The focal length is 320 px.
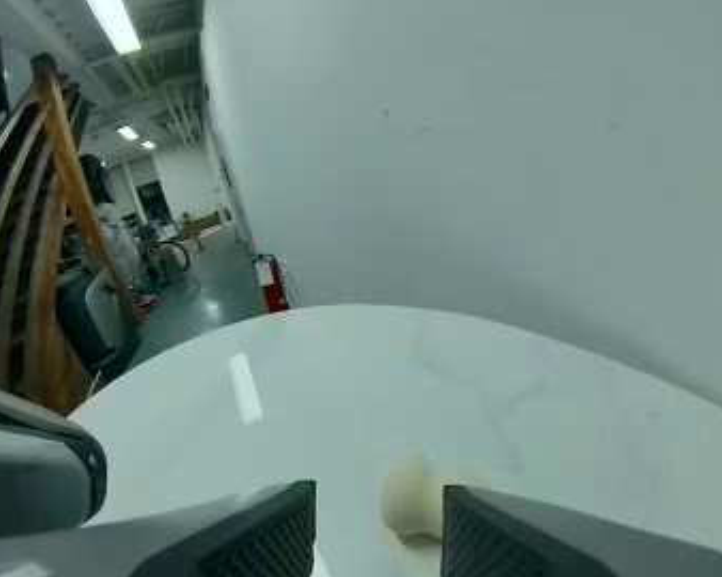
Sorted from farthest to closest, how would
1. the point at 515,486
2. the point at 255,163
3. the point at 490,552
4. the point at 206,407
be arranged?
the point at 255,163 → the point at 206,407 → the point at 515,486 → the point at 490,552

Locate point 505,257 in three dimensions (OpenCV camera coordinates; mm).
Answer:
(137, -32, 293)

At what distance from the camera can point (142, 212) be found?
3617mm

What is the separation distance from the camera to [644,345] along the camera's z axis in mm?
181

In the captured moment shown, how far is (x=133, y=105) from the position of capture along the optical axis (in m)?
3.326

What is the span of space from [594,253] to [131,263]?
140.38 inches

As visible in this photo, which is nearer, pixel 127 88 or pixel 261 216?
pixel 261 216

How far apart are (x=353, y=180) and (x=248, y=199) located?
1.563 m

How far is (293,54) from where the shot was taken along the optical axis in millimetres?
616

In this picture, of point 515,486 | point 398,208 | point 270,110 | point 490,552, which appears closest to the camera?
point 490,552

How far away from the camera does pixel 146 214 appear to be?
11.965 ft

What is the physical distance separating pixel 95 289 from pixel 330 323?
7.319ft

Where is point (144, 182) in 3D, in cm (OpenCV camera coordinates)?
(-266.1, -136.0, 359.6)

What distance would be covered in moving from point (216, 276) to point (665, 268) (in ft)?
11.487

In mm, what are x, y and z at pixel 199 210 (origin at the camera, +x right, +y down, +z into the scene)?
(-2046, -1024, 3935)

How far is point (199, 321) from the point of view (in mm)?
2364

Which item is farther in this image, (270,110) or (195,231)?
(195,231)

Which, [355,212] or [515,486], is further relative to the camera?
[355,212]

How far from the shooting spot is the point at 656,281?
165mm

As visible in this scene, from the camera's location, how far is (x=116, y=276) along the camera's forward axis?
7.366 ft

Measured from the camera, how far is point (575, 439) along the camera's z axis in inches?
6.43

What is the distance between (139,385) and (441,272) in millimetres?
384

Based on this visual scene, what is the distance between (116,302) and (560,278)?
264.5cm
